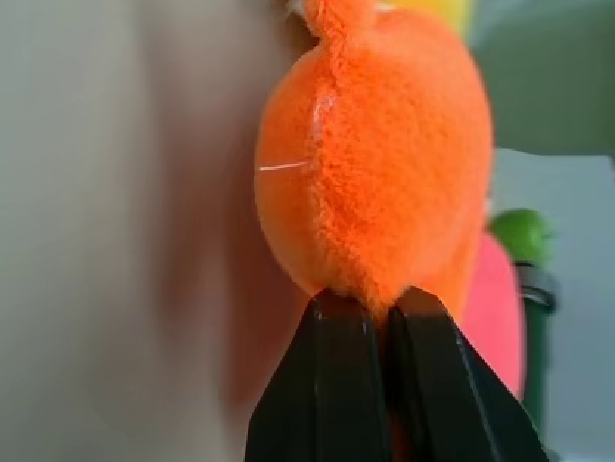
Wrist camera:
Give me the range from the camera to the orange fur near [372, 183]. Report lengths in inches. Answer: Approx. 3.4 inches.
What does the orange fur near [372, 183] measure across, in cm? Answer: Approx. 4.1 centimeters.
